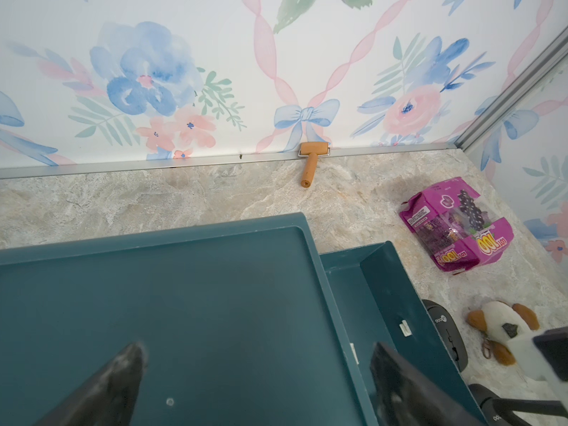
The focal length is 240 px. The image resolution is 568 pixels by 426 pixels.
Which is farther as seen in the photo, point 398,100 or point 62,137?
point 398,100

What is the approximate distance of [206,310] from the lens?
0.136 m

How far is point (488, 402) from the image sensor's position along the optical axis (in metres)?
0.341

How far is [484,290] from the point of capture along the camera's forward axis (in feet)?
1.545

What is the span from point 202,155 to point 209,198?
11.7 centimetres

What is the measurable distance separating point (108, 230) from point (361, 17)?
0.518 meters

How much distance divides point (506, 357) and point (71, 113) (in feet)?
2.548

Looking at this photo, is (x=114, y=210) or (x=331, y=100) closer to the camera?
(x=114, y=210)

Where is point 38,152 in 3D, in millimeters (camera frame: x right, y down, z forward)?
(-439, -103, 382)

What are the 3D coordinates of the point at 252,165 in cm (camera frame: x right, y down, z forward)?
(-6.8, -9.2, 50.0)

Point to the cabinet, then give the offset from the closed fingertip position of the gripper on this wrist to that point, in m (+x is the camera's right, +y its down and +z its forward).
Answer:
[143, 313], offset (-0.070, 0.002, 0.033)

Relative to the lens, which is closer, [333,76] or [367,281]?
[367,281]

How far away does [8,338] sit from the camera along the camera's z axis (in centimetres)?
10.6

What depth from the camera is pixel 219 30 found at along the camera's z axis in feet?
1.138

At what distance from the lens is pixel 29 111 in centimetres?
33.3

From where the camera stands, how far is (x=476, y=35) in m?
0.495

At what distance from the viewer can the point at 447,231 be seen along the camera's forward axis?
449 millimetres

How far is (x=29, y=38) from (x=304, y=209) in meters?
0.463
